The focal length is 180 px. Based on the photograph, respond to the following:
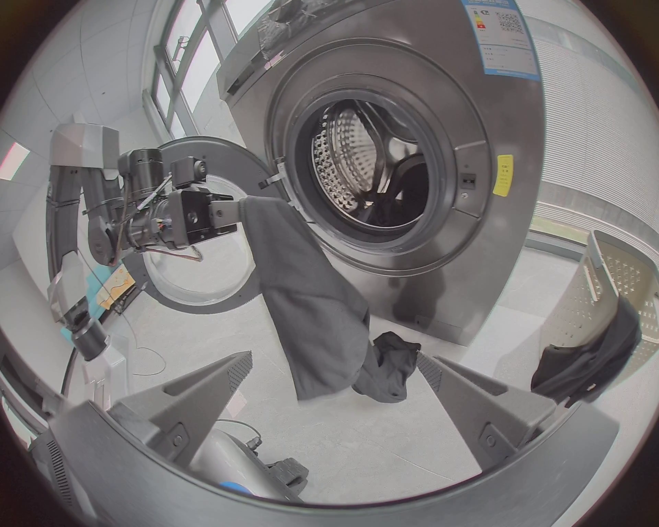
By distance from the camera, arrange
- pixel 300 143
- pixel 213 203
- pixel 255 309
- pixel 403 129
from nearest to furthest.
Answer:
pixel 213 203
pixel 300 143
pixel 403 129
pixel 255 309

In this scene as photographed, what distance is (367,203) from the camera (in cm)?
65.5

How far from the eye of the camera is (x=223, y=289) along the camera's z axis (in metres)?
0.43

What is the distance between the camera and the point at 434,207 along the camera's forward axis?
0.815ft

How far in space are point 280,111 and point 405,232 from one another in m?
0.36

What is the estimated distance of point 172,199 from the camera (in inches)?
4.65

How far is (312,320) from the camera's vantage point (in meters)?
0.19

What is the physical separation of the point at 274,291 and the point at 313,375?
130 mm

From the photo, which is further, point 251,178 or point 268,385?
point 268,385

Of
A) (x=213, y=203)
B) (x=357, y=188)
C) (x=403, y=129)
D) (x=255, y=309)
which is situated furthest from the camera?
(x=255, y=309)

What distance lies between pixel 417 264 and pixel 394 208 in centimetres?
16.9

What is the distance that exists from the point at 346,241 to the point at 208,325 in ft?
2.92

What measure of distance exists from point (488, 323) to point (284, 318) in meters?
0.63

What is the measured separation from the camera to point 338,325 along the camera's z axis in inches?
7.75

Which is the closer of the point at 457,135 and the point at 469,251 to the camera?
the point at 457,135

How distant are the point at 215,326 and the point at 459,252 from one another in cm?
104.5

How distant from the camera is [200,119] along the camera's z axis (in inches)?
56.11

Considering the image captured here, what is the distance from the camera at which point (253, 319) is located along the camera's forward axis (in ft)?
2.53

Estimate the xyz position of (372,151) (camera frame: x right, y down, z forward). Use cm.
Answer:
(13.6, -35.4, 50.0)

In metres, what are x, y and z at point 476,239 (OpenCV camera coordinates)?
(0.229, -0.037, 0.229)

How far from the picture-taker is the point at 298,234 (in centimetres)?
18.0

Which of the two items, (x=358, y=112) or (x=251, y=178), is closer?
(x=251, y=178)

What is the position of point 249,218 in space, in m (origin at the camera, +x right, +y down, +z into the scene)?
(-0.079, -0.044, 0.163)
